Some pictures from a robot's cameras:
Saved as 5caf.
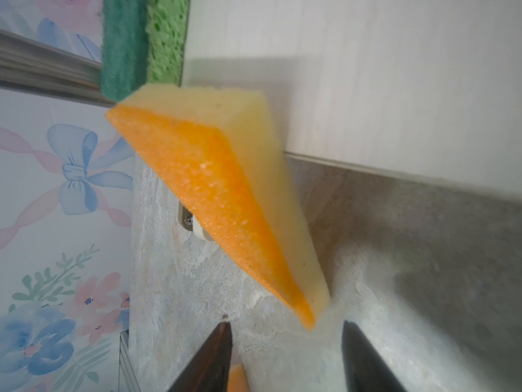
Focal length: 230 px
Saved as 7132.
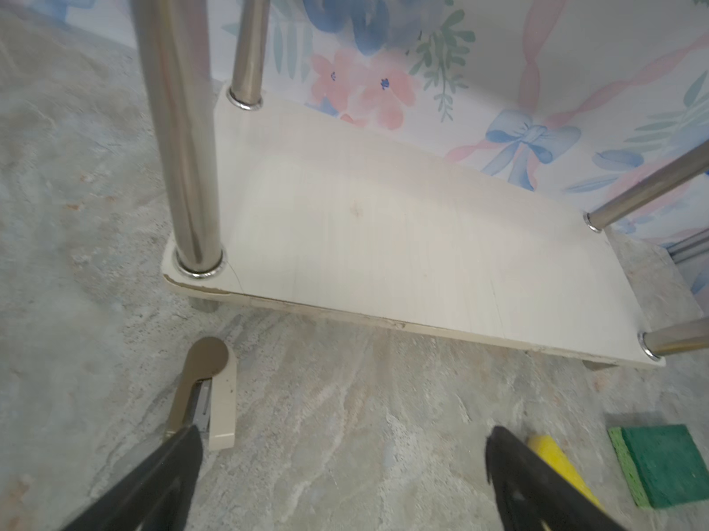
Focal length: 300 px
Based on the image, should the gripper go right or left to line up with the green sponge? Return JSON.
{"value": "right"}
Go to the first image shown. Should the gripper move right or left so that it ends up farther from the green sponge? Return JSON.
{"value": "right"}
